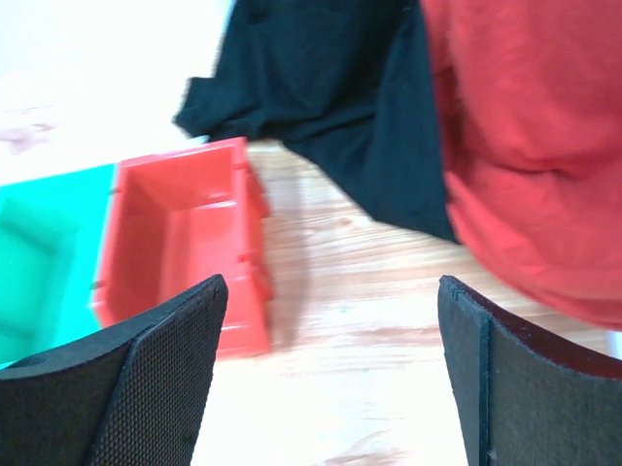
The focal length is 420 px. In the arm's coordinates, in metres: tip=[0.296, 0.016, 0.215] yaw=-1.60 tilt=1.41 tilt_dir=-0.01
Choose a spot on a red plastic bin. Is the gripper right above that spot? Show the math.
Red plastic bin: at (189, 206)
Going straight down, the gripper lands at: (380, 390)
Offset right in the image ≈ -0.190 m
Offset up in the image ≈ 0.183 m
Image right, in the arm's axes = (cos(yaw), sin(yaw)) = (cos(-1.60), sin(-1.60)) = (-0.029, -1.000)
Image up, in the arm's axes = (-sin(yaw), cos(yaw)) = (1.000, -0.029)
Move = offset right × image right + offset up × image up = -0.190 × (-0.029, -1.000) + 0.183 × (1.000, -0.029) = (0.189, 0.185) m
New position = tip + move = (0.296, 0.016) + (0.189, 0.185) = (0.485, 0.201) m
Length of the move = √(0.189² + 0.185²) = 0.264 m
Lined up (within 0.02 m)? 0.264 ≥ 0.02, so no
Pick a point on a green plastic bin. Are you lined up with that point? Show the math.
Green plastic bin: at (19, 313)
Going straight down, the gripper lands at: (380, 390)
Offset right in the image ≈ -0.322 m
Offset up in the image ≈ 0.068 m
Image right, in the arm's axes = (cos(yaw), sin(yaw)) = (cos(-1.60), sin(-1.60)) = (-0.029, -1.000)
Image up, in the arm's axes = (-sin(yaw), cos(yaw)) = (1.000, -0.029)
Move = offset right × image right + offset up × image up = -0.322 × (-0.029, -1.000) + 0.068 × (1.000, -0.029) = (0.077, 0.320) m
New position = tip + move = (0.296, 0.016) + (0.077, 0.320) = (0.373, 0.336) m
Length of the move = √(0.077² + 0.320²) = 0.329 m
Lined up (within 0.02 m)? 0.329 ≥ 0.02, so no
